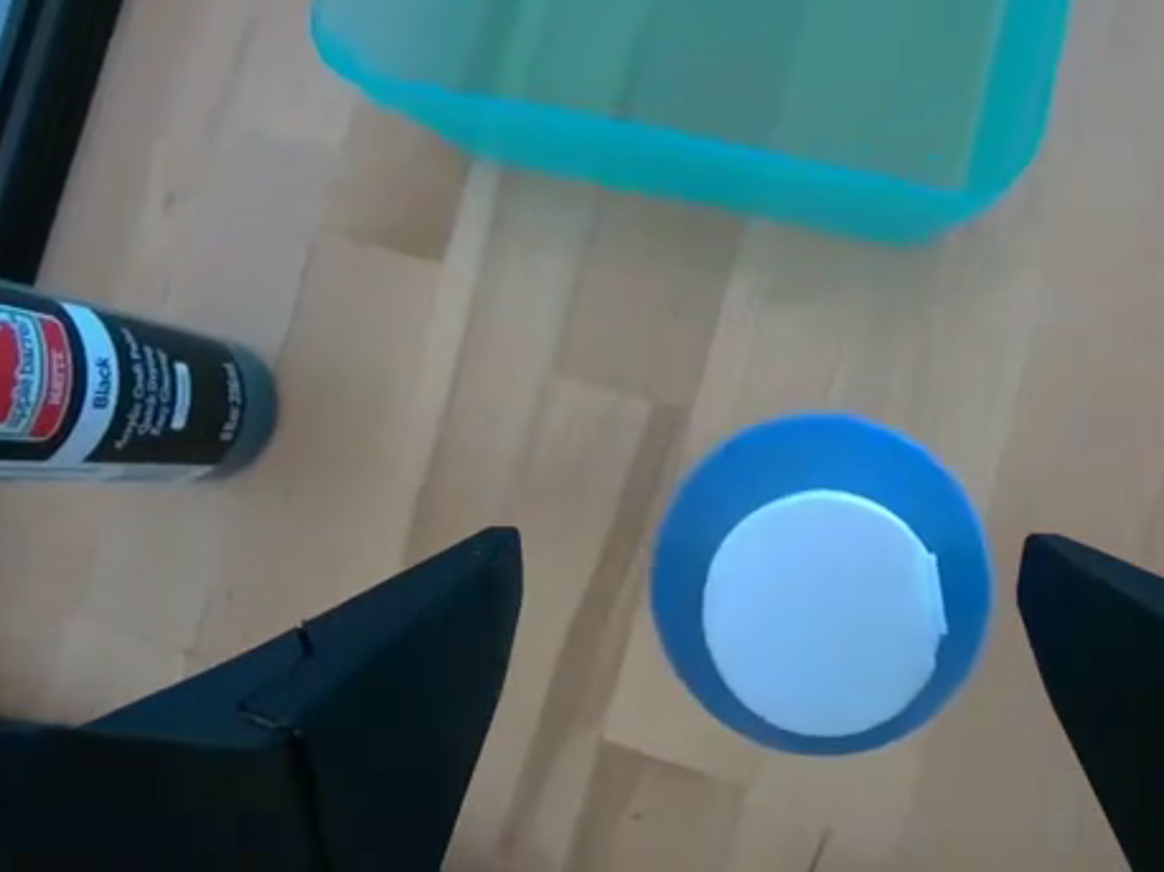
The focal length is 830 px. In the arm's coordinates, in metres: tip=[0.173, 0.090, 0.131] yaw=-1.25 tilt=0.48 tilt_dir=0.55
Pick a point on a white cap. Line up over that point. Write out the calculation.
White cap: at (822, 619)
Going straight down, the gripper lands at: (767, 566)
Gap right in the image ~ 0.007 m
Gap up in the image ~ -0.004 m
Image right, in the arm's axes = (cos(yaw), sin(yaw)) = (cos(-1.25), sin(-1.25)) = (0.315, -0.949)
Image up, in the arm's axes = (-sin(yaw), cos(yaw)) = (0.949, 0.315)
Move = gap right * image right + gap up * image up = 0.007 * (0.315, -0.949) + (-0.004) * (0.949, 0.315) = (-0.002, -0.008) m
New position = tip + move = (0.173, 0.090) + (-0.002, -0.008) = (0.171, 0.082) m
Length of the move = sqrt((-0.002)**2 + (-0.008)**2) = 0.008 m
Lined up before moving (within 0.02 m)? 0.008 < 0.02, so yes
